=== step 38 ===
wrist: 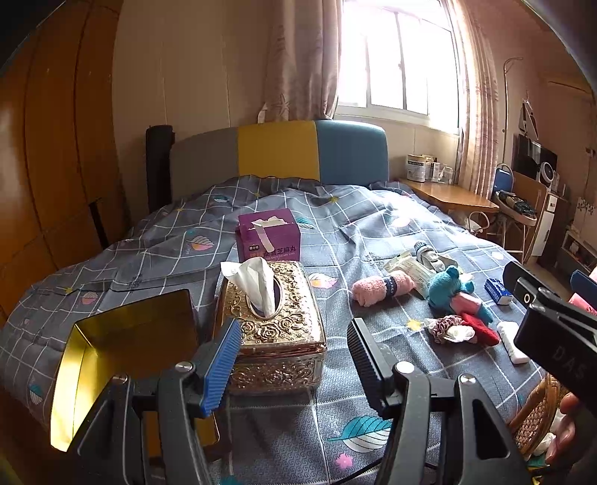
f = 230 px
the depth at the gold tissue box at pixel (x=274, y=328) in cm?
Judging by eye, the gold tissue box at pixel (x=274, y=328) is 22.6 centimeters from the camera.

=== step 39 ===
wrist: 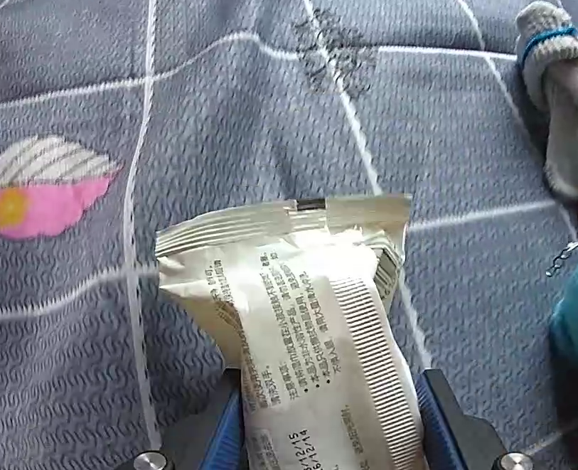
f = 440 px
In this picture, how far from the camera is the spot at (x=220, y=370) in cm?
From the viewpoint of this photo, the spot at (x=220, y=370) is 14.1 centimeters away.

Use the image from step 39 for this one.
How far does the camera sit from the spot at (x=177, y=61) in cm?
The camera is separated from the spot at (x=177, y=61) by 20.0 centimeters.

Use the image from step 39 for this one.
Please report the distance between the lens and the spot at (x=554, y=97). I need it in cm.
The range from the camera to the spot at (x=554, y=97) is 19.7 centimeters.

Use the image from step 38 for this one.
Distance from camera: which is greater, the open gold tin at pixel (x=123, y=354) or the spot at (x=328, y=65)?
Between the open gold tin at pixel (x=123, y=354) and the spot at (x=328, y=65), the object deeper in the scene is the spot at (x=328, y=65).

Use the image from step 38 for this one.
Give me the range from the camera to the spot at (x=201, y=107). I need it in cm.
Relative to the camera, the spot at (x=201, y=107) sits at a depth of 103.9 centimeters.

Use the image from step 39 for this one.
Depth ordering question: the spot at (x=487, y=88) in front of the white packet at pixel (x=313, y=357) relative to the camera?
No.

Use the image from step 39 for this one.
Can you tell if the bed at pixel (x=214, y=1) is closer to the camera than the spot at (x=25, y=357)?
No.

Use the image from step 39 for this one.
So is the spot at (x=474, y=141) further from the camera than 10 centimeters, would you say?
Yes.

